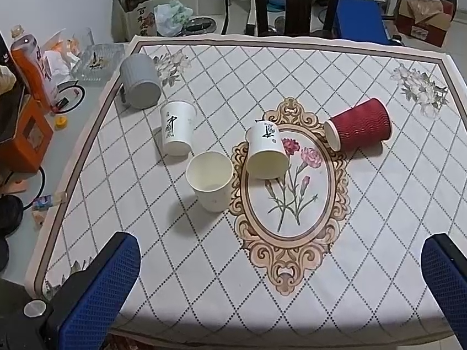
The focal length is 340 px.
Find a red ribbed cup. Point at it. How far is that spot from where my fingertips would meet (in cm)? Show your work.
Where the fingertips would meet: at (282, 231), depth ~ 12.9 cm
Red ribbed cup: at (363, 125), depth ~ 61.0 cm
Forward = object depth - fingertip depth = 61.0 - 12.9 = 48.1 cm
Right of the fingertips ~ 15.2 cm
Down from the fingertips ~ -5.8 cm
Straight-line distance = sqrt(forward**2 + right**2 + down**2) = sqrt(48.1**2 + 15.2**2 + (-5.8)**2) = 50.8 cm
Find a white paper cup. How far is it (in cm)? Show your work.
Location: (210, 171)
Edge pixels: (206, 209), (211, 150)
Apparent span = sqrt((211 - 206)**2 + (209 - 150)**2) = 59 px
Physical span ~ 9.7 cm
Depth = focal length * physical span / apparent span = 340 * 9.7 / 59 = 55.9 cm
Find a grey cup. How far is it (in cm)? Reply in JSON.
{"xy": [143, 91], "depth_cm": 66.8}
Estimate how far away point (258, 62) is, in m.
0.819
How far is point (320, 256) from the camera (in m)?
0.511
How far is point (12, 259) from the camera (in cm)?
45.7
